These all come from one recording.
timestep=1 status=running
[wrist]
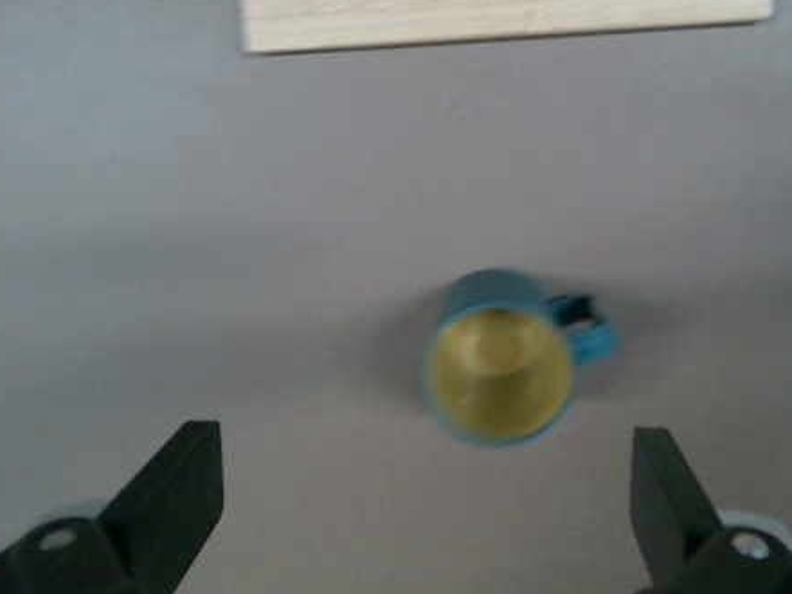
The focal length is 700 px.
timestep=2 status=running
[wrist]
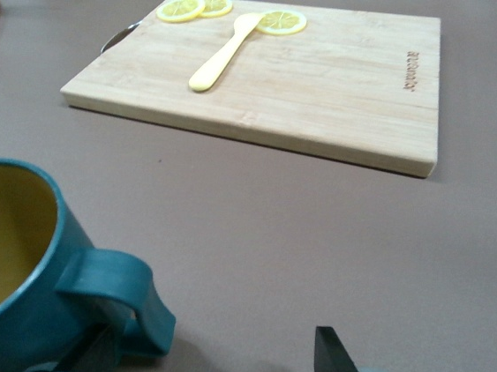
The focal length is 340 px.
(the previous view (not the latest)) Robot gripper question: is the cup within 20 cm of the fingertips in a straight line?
No
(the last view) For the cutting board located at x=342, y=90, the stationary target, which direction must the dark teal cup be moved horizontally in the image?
Right
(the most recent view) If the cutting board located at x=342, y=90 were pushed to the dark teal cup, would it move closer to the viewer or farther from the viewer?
Closer
